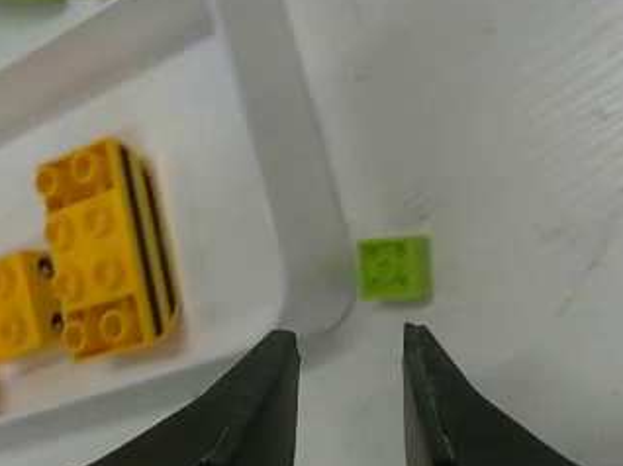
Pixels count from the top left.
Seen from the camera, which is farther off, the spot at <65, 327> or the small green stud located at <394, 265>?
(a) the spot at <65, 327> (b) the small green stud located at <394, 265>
(a) the spot at <65, 327>
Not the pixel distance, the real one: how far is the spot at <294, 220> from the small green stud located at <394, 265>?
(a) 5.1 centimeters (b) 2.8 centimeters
(b) 2.8 centimeters
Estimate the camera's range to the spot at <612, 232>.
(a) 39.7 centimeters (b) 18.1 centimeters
(b) 18.1 centimeters
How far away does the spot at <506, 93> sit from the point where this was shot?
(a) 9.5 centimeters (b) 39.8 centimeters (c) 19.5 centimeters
(c) 19.5 centimeters
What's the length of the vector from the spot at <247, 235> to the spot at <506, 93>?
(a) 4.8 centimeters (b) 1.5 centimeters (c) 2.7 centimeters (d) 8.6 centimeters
(d) 8.6 centimeters
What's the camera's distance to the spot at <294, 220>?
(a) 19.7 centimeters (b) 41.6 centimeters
(a) 19.7 centimeters
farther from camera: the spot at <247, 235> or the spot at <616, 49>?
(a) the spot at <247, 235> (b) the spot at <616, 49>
(a) the spot at <247, 235>
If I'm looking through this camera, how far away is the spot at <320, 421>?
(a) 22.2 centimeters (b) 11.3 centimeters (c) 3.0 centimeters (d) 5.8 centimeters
(a) 22.2 centimeters
